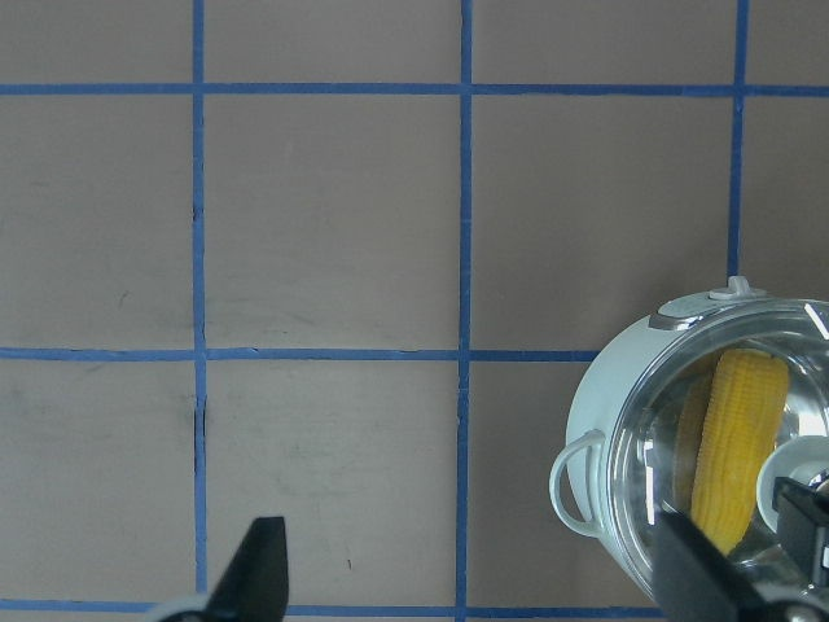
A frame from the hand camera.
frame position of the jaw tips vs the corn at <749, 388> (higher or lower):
lower
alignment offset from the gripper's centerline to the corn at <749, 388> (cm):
right by 24 / down by 3
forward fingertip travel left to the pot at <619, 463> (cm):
25
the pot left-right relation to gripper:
right
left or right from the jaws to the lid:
right
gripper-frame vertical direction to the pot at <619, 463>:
down
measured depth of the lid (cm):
46
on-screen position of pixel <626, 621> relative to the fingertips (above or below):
below
